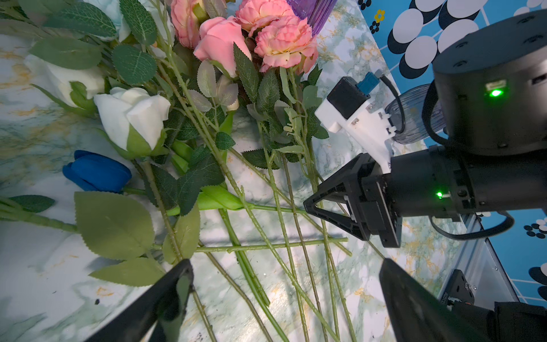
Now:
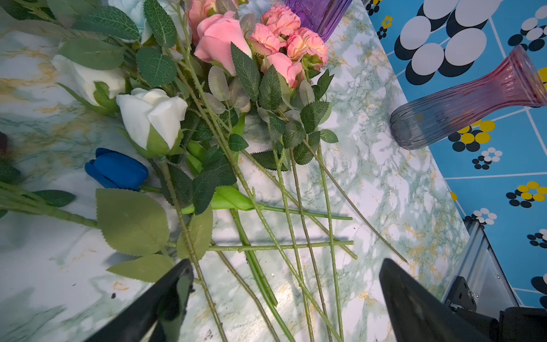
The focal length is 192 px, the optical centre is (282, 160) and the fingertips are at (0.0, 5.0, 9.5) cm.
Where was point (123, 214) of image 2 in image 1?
[105, 217]
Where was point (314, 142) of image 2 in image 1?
[306, 139]
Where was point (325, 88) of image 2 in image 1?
[314, 83]
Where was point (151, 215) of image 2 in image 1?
[135, 217]
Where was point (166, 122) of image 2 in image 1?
[146, 122]
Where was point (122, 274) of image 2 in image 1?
[106, 279]
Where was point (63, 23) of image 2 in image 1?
[34, 21]
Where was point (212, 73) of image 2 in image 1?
[201, 70]
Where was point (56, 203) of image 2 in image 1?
[34, 209]
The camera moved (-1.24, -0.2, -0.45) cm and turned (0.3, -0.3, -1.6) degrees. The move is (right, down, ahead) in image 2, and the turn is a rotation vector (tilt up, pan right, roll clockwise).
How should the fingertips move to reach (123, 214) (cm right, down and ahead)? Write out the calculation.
In image 1: (105, 217)
Lens distortion: small
With the camera's turn undone = (105, 217) rotated by (-0.3, 0.3, 1.6) degrees = (105, 213)
Parallax in x = 105 − 123 = -18 px
Pixels from centre = 105 − 282 = -177 px
Depth = (focal length × move right − pixels from centre × move ahead) ÷ parallax = (192 × (-1.24) − (-177) × (-0.45)) ÷ (-18) = (-238.08 − 79.65) ÷ (-18) = -317.73 ÷ (-18) = 17.7 cm
Right of the camera ≈ -14.7 cm
Down from the camera ≈ 4.6 cm
Offset = (right, down, depth) − fingertips = (-14.7, 4.6, 17.7) − (0.0, 5.0, 9.5) = (-14.7, -0.4, 8.2) cm
Between the fingers? no
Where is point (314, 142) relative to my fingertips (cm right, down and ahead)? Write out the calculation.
In image 1: (306, 139)
Lens distortion: small
With the camera's turn undone = (306, 139) rotated by (-0.3, 0.3, 1.6) degrees = (308, 141)
Parallax in x = 308 − 314 = -6 px, too small to triangulate
Estimated depth ≈ 28.3 cm
Right of the camera ≈ 4.8 cm
Down from the camera ≈ -2.5 cm
Offset = (right, down, depth) − fingertips = (4.8, -2.5, 28.3) − (0.0, 5.0, 9.5) = (4.8, -7.5, 18.8) cm
Between the fingers? no
